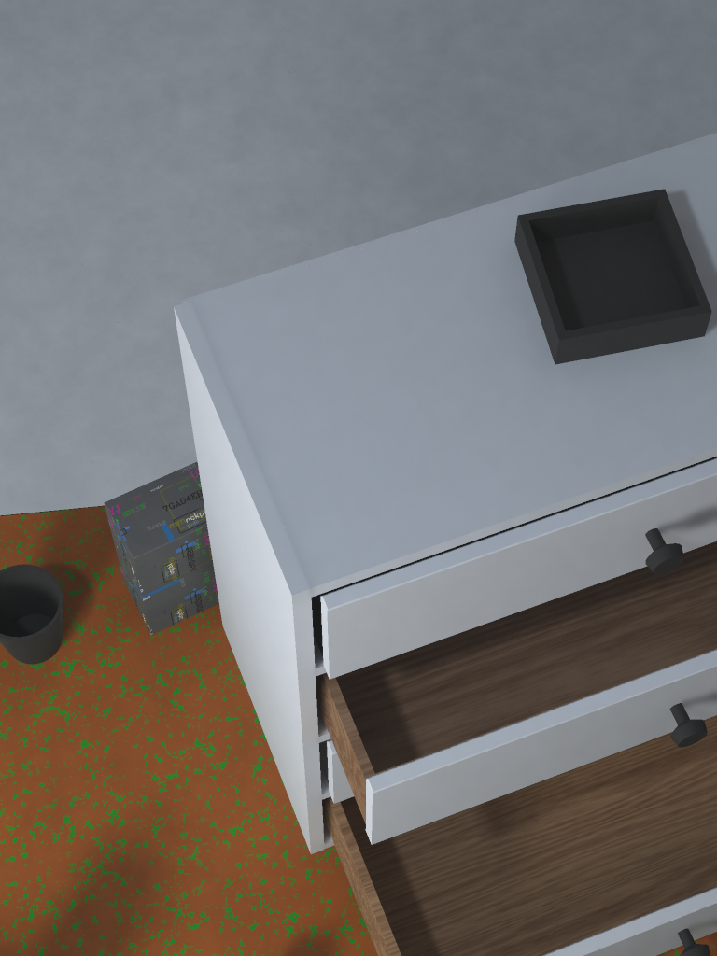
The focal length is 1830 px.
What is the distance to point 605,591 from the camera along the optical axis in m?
1.476

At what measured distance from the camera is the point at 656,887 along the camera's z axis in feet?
5.325

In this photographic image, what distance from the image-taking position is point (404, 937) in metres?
1.601

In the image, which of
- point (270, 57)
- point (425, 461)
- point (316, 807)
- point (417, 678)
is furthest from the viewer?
point (270, 57)

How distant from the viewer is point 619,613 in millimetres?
1466

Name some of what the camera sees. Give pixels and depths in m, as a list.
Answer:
- cup [30, 613]: 1.767 m

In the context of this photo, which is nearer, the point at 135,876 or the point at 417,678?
the point at 417,678

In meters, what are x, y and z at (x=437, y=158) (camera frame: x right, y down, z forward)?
(0.133, -0.539, 3.092)

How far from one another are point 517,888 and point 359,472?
1.816ft

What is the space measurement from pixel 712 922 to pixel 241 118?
6.316ft

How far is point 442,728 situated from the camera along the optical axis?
1.418 metres

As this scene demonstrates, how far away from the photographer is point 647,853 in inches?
64.50

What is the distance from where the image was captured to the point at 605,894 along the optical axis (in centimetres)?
162.0

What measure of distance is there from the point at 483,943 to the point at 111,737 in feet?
1.289

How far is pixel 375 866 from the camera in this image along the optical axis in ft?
5.356

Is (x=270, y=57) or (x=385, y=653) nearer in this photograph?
(x=385, y=653)

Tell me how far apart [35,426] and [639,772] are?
142.6 centimetres

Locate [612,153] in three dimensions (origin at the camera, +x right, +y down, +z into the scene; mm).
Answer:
(430, -548, 3097)
